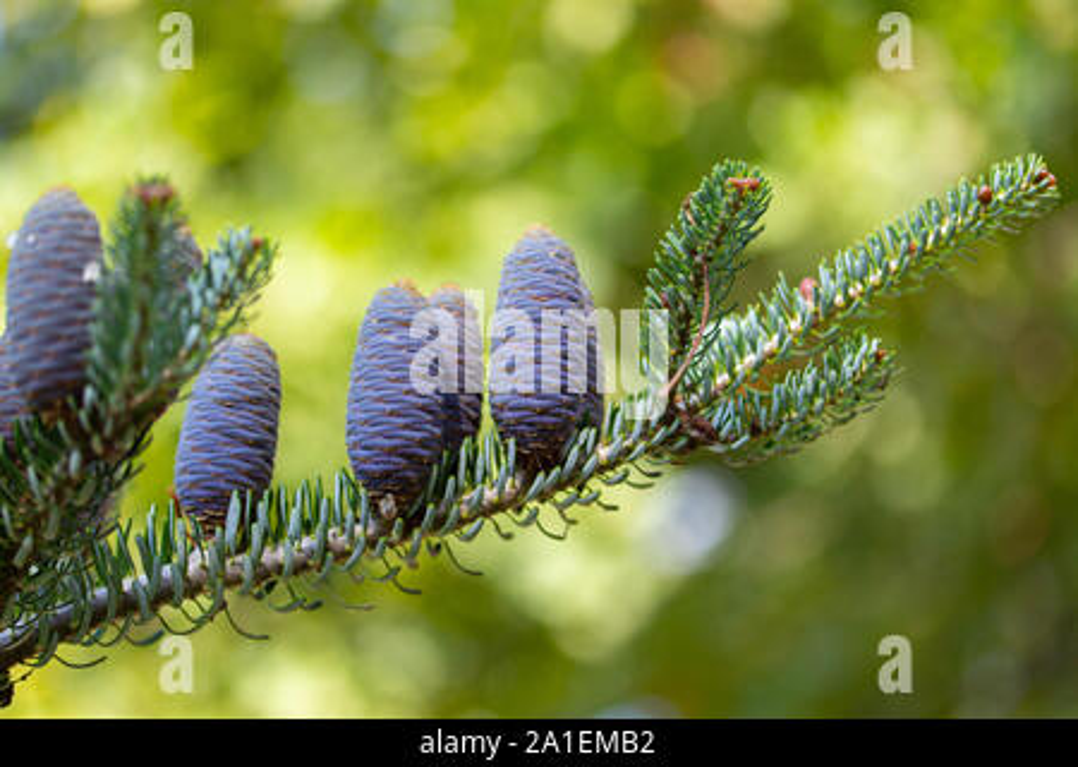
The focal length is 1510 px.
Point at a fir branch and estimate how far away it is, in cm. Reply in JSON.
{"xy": [873, 276], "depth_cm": 41.8}
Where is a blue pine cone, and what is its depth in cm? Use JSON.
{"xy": [542, 351], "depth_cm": 38.6}
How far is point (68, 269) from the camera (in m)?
0.334
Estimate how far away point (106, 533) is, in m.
0.368
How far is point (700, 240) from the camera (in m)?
0.393
